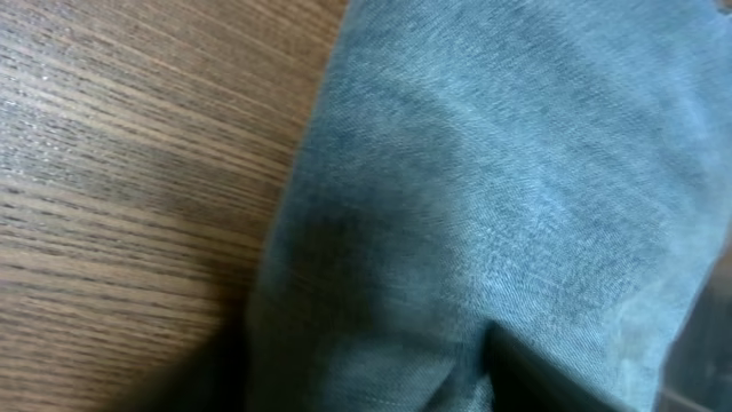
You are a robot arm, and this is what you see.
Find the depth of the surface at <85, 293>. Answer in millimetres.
90 millimetres.

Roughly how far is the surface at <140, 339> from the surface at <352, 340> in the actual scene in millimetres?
55 millimetres.

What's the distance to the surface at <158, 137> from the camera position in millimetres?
96 millimetres.

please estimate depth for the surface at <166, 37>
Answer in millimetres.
96 millimetres.

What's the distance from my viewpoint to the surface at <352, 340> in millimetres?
97 millimetres.

